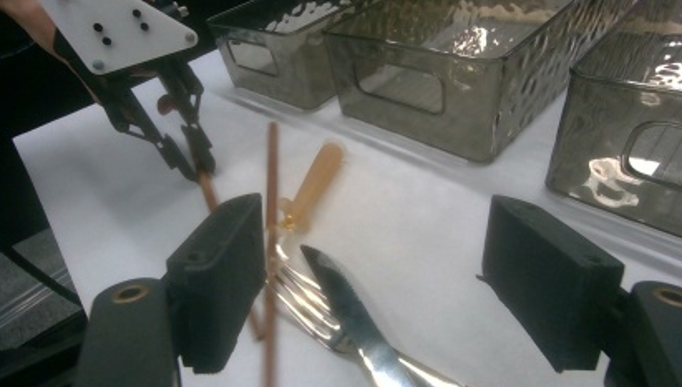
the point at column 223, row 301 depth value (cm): 6.9
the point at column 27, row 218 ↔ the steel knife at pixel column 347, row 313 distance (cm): 133.5
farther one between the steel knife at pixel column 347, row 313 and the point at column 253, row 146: point at column 253, row 146
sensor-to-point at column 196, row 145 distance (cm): 28.9
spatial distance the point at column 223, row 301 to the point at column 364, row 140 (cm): 24.5
